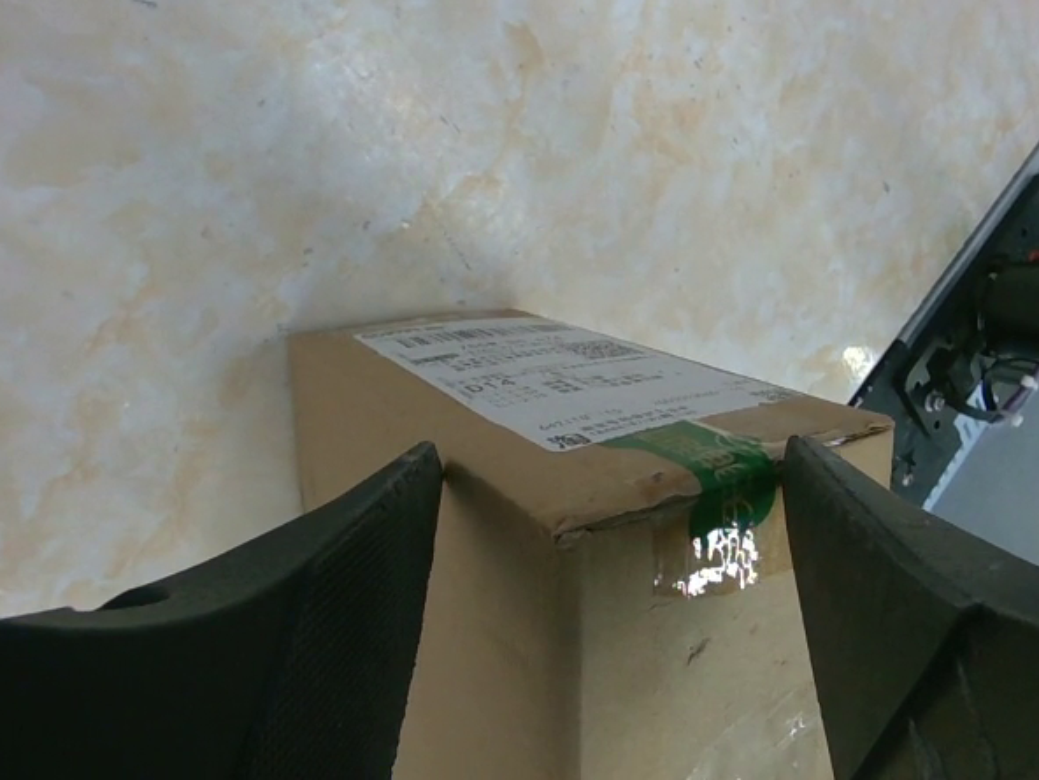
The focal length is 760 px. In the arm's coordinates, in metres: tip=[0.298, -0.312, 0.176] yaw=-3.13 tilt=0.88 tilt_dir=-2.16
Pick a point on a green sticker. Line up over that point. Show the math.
Green sticker: pixel (725, 459)
Where the gripper would land: (616, 456)
Offset right in the image ≈ 0.015 m
Offset up in the image ≈ 0.001 m
Image right, in the arm's axes = (cos(yaw), sin(yaw)) = (cos(-3.13), sin(-3.13)) = (-1.000, -0.012)
Image up, in the arm's axes = (-sin(yaw), cos(yaw)) = (0.012, -1.000)
Move = offset right × image right + offset up × image up = 0.015 × (-1.000, -0.012) + 0.001 × (0.012, -1.000) = (-0.015, -0.001) m
New position = tip + move = (0.298, -0.312) + (-0.015, -0.001) = (0.283, -0.313) m
Distance to move = √((-0.015)² + (-0.001)²) = 0.015 m
Lined up already (within 0.02 m)? 0.015 < 0.02, so yes
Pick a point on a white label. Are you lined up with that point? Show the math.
White label: pixel (569, 385)
Where the gripper would land: (616, 456)
Offset right in the image ≈ 0.016 m, ignoring height (the point only appears left of the landing spot because of the viewpoint)
Offset up in the image ≈ 0.004 m
Image right, in the arm's axes = (cos(yaw), sin(yaw)) = (cos(-3.13), sin(-3.13)) = (-1.000, -0.012)
Image up, in the arm's axes = (-sin(yaw), cos(yaw)) = (0.012, -1.000)
Move = offset right × image right + offset up × image up = 0.016 × (-1.000, -0.012) + 0.004 × (0.012, -1.000) = (-0.016, -0.004) m
New position = tip + move = (0.298, -0.312) + (-0.016, -0.004) = (0.282, -0.316) m
Distance to move = √((-0.016)² + (-0.004)²) = 0.016 m
Lined up (within 0.02 m)? 0.016 < 0.02, so yes
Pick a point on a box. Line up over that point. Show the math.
Box: pixel (595, 675)
Where the gripper would land: (616, 456)
Offset right in the image ≈ -0.016 m
Offset up in the image ≈ -0.032 m
Image right, in the arm's axes = (cos(yaw), sin(yaw)) = (cos(-3.13), sin(-3.13)) = (-1.000, -0.012)
Image up, in the arm's axes = (-sin(yaw), cos(yaw)) = (0.012, -1.000)
Move = offset right × image right + offset up × image up = -0.016 × (-1.000, -0.012) + (-0.032) × (0.012, -1.000) = (0.016, 0.032) m
New position = tip + move = (0.298, -0.312) + (0.016, 0.032) = (0.314, -0.280) m
Distance to move = √(0.016² + 0.032²) = 0.036 m
Lined up already (within 0.02 m)? 0.036 ≥ 0.02, so no
